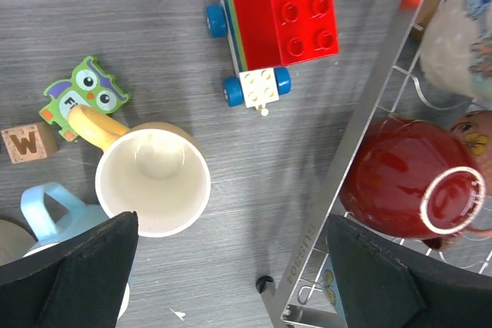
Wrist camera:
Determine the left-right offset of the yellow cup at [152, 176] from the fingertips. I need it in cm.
Left: 8.2 cm.

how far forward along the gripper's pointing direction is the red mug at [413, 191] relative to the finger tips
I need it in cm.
Approx. 6.8 cm.

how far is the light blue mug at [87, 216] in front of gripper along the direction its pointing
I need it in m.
Approx. 0.070 m.

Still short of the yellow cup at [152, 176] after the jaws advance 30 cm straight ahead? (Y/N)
N.

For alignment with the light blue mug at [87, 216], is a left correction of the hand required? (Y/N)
Y.

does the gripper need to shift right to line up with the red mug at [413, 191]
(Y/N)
Y.

